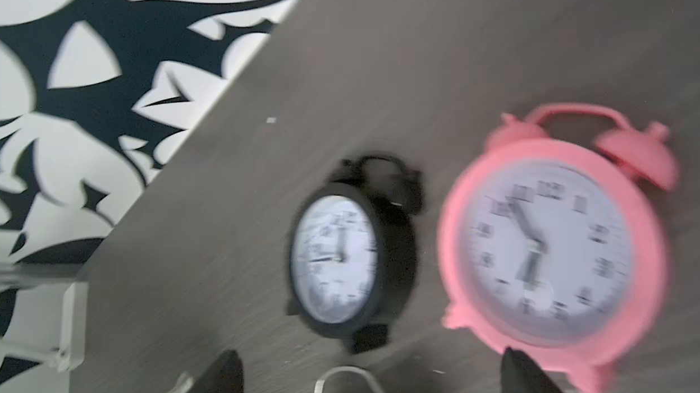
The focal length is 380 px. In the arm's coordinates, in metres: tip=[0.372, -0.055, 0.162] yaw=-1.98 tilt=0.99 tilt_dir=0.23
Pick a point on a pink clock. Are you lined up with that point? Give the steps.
Pink clock: pixel (550, 245)
Going straight down, the gripper lands at: (553, 320)
Error right in the picture ≈ 0.001 m
Error up in the picture ≈ 0.032 m
Picture right, in the arm's axes = (cos(yaw), sin(yaw)) = (cos(-1.98), sin(-1.98)) = (-0.398, -0.917)
Picture up, in the arm's axes = (-sin(yaw), cos(yaw)) = (0.917, -0.398)
Move = error right · picture right + error up · picture up = 0.001 · (-0.398, -0.917) + 0.032 · (0.917, -0.398) = (0.029, -0.014) m
Target = tip + move = (0.372, -0.055) + (0.029, -0.014) = (0.401, -0.069) m
Length of the move = √(0.029² + (-0.014)²) = 0.032 m
Lined up (within 0.02 m)? 0.032 ≥ 0.02, so no
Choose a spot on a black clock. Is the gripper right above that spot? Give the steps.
Black clock: pixel (343, 256)
Going straight down, the gripper lands at: (553, 320)
Error right in the picture ≈ -0.140 m
Error up in the picture ≈ 0.029 m
Picture right, in the arm's axes = (cos(yaw), sin(yaw)) = (cos(-1.98), sin(-1.98)) = (-0.398, -0.917)
Picture up, in the arm's axes = (-sin(yaw), cos(yaw)) = (0.917, -0.398)
Move = error right · picture right + error up · picture up = -0.140 · (-0.398, -0.917) + 0.029 · (0.917, -0.398) = (0.082, 0.117) m
Target = tip + move = (0.372, -0.055) + (0.082, 0.117) = (0.454, 0.062) m
Length of the move = √(0.082² + 0.117²) = 0.143 m
Lined up (within 0.02 m)? 0.143 ≥ 0.02, so no
